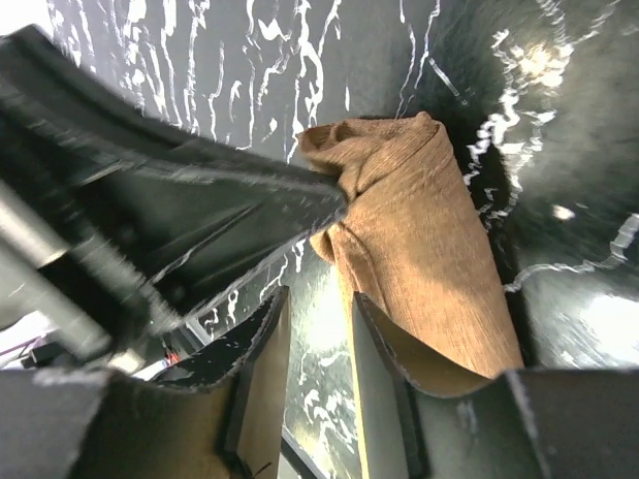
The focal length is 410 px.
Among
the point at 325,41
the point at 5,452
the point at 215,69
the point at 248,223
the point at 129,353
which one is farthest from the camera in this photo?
the point at 215,69

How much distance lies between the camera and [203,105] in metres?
0.279

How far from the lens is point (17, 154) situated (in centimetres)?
10.3

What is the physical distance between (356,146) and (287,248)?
1.90 inches

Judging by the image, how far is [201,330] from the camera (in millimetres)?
429

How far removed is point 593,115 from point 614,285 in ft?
0.181

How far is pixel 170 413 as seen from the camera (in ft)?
0.139

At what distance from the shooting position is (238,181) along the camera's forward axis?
0.460 ft

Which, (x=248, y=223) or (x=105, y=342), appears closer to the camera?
(x=105, y=342)

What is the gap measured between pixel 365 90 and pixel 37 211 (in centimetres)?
13.1

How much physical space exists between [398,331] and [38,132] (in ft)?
0.356

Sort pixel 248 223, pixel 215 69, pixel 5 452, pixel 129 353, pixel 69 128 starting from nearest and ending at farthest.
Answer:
pixel 5 452 → pixel 69 128 → pixel 129 353 → pixel 248 223 → pixel 215 69

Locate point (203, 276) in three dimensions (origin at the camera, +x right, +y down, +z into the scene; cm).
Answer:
(-4.5, 1.4, 15.8)

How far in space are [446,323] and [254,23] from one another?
180 millimetres

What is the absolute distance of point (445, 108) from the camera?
0.502 ft

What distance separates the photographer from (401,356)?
0.275 ft

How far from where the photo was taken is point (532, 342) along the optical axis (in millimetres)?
157

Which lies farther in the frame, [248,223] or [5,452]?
[248,223]

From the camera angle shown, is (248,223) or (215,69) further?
(215,69)

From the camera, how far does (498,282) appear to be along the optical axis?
0.156 metres

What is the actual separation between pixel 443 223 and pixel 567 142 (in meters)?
0.047

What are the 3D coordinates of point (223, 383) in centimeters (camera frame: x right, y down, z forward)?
(-1.5, 2.3, 6.4)

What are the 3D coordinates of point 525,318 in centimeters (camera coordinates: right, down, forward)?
(8.1, 3.1, 15.6)
